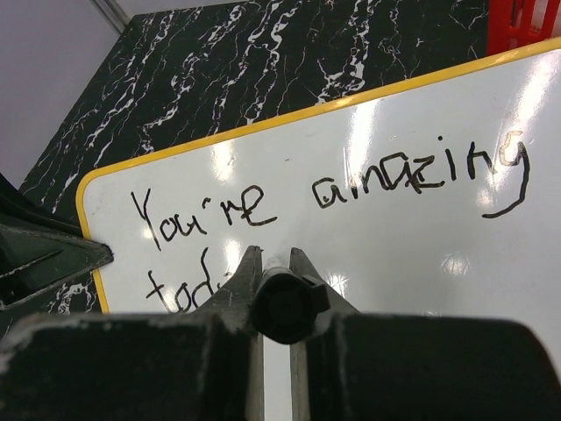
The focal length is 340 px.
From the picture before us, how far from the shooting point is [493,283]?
191mm

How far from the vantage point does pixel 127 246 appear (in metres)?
0.26

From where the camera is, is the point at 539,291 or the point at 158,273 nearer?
the point at 539,291

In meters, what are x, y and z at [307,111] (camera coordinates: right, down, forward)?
(0.014, -0.063, 0.210)

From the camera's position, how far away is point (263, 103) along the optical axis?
0.48 metres

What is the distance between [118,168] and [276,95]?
0.29 m

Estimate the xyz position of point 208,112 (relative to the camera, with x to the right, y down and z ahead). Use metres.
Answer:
(-0.113, -0.151, 0.511)

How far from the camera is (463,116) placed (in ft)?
0.61

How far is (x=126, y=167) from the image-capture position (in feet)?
0.82

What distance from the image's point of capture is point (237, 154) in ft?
0.74

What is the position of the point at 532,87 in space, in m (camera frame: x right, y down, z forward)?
(0.129, -0.066, 0.176)

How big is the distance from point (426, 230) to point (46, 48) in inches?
28.69

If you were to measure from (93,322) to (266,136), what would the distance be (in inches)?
7.49

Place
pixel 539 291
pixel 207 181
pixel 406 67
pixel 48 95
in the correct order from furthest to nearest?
pixel 48 95, pixel 406 67, pixel 207 181, pixel 539 291

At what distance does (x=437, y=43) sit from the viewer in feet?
1.42

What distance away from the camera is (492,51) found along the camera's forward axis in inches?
11.38

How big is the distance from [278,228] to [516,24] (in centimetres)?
24.0

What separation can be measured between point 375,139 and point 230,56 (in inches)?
17.17

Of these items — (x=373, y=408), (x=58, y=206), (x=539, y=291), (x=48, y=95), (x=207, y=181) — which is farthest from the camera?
(x=48, y=95)

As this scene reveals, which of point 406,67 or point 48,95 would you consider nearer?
point 406,67

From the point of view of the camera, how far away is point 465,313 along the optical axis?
0.20 meters

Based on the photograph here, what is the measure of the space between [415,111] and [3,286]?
0.30 metres

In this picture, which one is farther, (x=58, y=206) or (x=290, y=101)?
(x=58, y=206)
